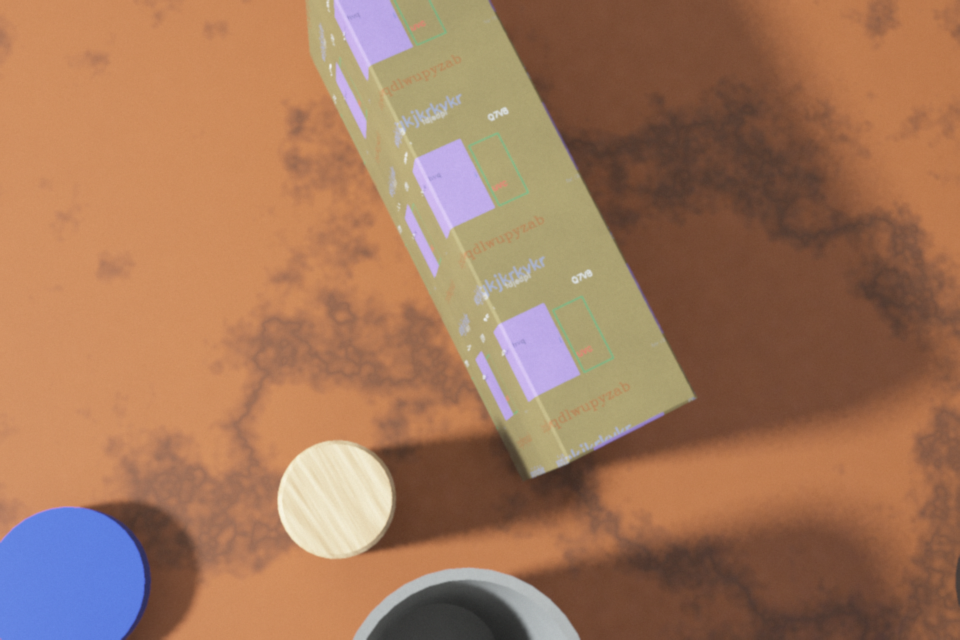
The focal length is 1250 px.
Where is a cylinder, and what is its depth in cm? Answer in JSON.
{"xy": [336, 499], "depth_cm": 36.6}
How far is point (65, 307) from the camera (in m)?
0.427
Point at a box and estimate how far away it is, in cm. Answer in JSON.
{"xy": [497, 224], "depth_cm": 35.1}
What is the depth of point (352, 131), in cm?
43.8
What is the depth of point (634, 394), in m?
0.346
